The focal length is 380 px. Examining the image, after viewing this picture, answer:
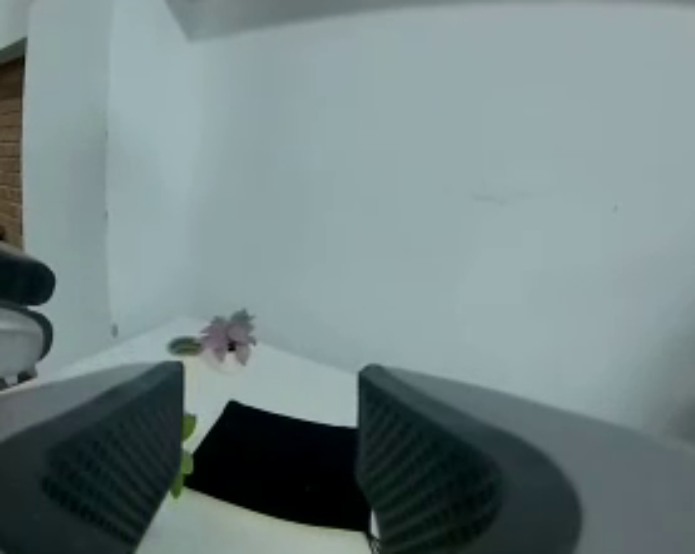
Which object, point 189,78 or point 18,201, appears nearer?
point 189,78

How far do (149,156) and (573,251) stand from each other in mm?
714

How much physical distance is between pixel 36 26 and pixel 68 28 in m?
0.183

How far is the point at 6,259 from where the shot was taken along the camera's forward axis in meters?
0.150

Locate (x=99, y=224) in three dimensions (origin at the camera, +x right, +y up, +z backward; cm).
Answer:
(-44.0, 7.7, -58.2)

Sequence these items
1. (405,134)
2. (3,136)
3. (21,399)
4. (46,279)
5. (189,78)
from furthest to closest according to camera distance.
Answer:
(3,136), (189,78), (405,134), (46,279), (21,399)

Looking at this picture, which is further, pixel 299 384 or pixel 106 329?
pixel 106 329

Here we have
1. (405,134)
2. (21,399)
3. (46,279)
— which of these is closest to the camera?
(21,399)

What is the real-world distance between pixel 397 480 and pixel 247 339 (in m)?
0.470

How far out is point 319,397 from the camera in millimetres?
543

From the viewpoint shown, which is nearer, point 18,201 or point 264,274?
point 264,274

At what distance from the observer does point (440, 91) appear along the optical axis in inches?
19.83

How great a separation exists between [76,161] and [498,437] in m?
0.766

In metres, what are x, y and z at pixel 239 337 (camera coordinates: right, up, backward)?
(-0.152, -0.090, -0.540)

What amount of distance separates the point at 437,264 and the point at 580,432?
510mm

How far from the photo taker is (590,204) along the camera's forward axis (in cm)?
48.1

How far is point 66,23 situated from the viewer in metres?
0.511

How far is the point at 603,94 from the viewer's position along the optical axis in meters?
0.432

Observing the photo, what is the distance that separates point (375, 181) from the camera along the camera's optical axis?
0.577 meters

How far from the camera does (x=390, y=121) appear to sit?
541mm

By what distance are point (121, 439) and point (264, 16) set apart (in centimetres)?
69.9

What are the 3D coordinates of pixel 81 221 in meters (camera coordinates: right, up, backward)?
(-0.500, 0.084, -0.604)

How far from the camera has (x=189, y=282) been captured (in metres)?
0.776
